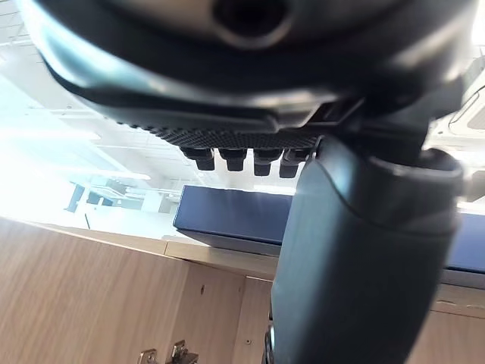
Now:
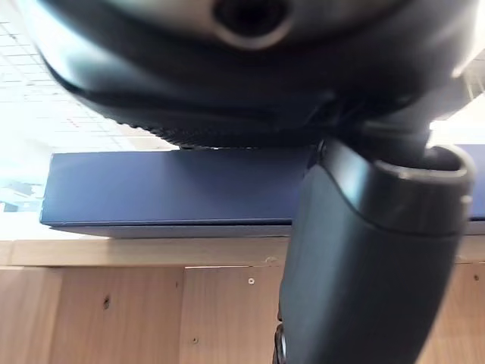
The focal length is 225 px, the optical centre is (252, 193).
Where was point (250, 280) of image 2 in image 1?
hidden
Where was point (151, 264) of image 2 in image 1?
[246, 265]
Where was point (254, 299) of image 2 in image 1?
hidden
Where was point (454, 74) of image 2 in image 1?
on the gripper
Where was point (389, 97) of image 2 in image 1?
on the gripper
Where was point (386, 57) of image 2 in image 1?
on the gripper
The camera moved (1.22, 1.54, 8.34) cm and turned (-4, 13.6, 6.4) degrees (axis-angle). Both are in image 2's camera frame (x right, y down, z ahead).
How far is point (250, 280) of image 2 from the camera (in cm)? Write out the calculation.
In image 1: hidden, so can't triangulate
Depth ~ 41.9 cm
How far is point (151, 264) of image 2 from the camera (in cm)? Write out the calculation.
In image 1: (246, 265)
Lens distortion: small
With the camera's turn undone = (246, 265) rotated by (4, -13.6, -6.4) degrees = (199, 253)
Parallax in x = 199 - 151 = 48 px
Pixels from centre = 199 - 252 = -53 px
Depth = (focal length * move right - pixels from centre * move ahead) / parallax = (225 * 1.22 - (-53) * 8.34) / 48 = (274.5 - (-442.02)) / 48 = 716.52 / 48 = 14.9 cm
